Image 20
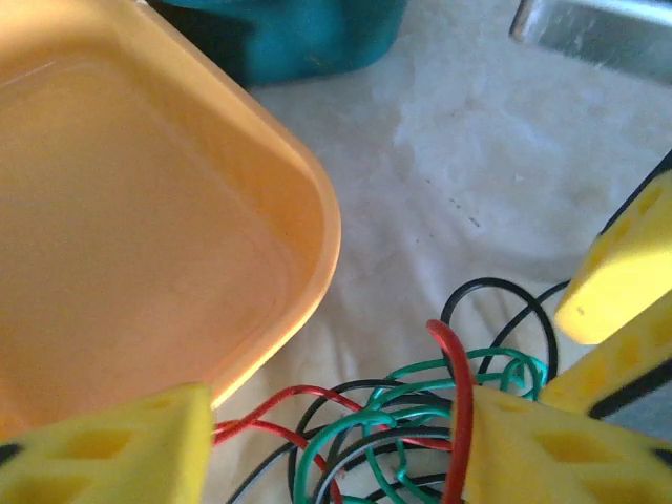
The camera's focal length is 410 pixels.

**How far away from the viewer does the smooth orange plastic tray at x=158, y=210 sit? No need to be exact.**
The depth is 205 mm.

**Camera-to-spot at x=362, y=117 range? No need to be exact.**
The camera is 242 mm from the spot at x=362, y=117.

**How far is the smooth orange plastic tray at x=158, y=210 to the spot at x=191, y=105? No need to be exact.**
Estimated: 54 mm.

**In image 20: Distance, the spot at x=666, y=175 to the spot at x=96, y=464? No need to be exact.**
Roughly 159 mm in a straight line.

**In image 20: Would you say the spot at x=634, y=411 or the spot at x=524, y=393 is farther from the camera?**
the spot at x=524, y=393

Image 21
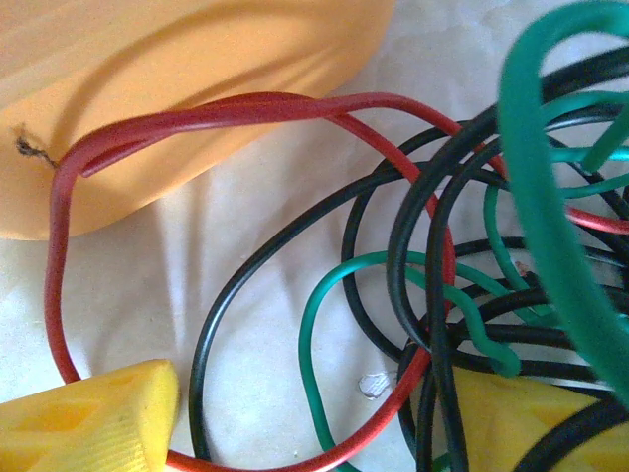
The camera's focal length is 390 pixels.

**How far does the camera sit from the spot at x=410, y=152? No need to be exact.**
Maybe 107 mm.

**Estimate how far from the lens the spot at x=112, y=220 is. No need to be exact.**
Looks like 104 mm.

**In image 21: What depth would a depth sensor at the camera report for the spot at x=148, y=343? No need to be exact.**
Depth: 97 mm.

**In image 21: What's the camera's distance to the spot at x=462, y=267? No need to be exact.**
I'd estimate 94 mm.

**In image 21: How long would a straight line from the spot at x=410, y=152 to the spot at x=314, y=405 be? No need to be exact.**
Around 69 mm.

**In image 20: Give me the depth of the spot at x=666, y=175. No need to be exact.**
Maybe 122 mm.

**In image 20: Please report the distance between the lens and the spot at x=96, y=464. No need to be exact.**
It's about 61 mm away.

